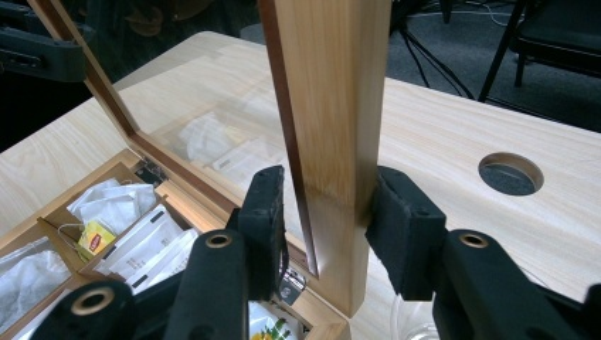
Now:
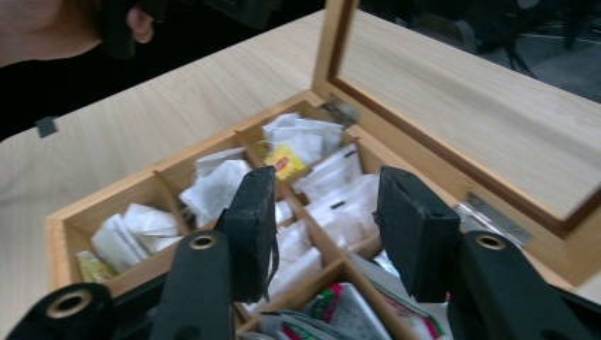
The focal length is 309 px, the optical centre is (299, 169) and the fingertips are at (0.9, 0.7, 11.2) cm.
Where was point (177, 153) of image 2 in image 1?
out of view
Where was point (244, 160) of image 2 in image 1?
[50, 250]
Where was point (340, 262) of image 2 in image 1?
out of view
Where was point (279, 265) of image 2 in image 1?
out of view
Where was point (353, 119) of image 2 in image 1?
[164, 174]
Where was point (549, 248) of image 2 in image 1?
[317, 287]
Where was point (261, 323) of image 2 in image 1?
out of view
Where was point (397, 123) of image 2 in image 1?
[189, 178]
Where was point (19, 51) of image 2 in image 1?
out of view
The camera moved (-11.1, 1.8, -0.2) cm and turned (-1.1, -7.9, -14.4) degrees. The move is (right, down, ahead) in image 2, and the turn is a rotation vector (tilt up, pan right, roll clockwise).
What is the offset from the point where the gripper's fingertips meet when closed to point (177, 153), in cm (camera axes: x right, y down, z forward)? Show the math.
In image 1: out of view, so can't triangulate
Estimated depth ≈ 24.3 cm
Right of the camera = (x − centre x) × depth / focal length = (177 − 299) × 24.3 / 309 = -9.6 cm
Down from the camera = (y − centre y) × depth / focal length = (153 − 169) × 24.3 / 309 = -1.3 cm
From the fingertips = (right, down, depth) − fingertips = (-9.6, -1.3, 24.3) − (0.9, 0.7, 11.2) = (-10.5, -2.0, 13.1) cm
Between the fingers? no
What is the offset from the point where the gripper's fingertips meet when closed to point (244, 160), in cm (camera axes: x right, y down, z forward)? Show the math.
In image 1: (50, 250)
Lens distortion: small
Without the rotation = (50, 250) rotated by (1.1, 7.9, 14.4) degrees = (104, 183)
Disparity in x = 104 − 244 = -140 px
Pixels from centre = 104 − 299 = -195 px
Depth = (focal length × move right − pixels from centre × move ahead) / disparity = (309 × (-11.1) − (-195) × (-0.2)) / (-140) = (-3429.9 − 39) / (-140) = -3468.9 / (-140) = 24.8 cm
Right of the camera = (x − centre x) × depth / focal length = (244 − 299) × 24.8 / 309 = -4.4 cm
Down from the camera = (y − centre y) × depth / focal length = (160 − 169) × 24.8 / 309 = -0.7 cm
From the fingertips = (right, down, depth) − fingertips = (-4.4, -0.7, 24.8) − (0.9, 0.7, 11.2) = (-5.3, -1.4, 13.6) cm
Between the fingers? no
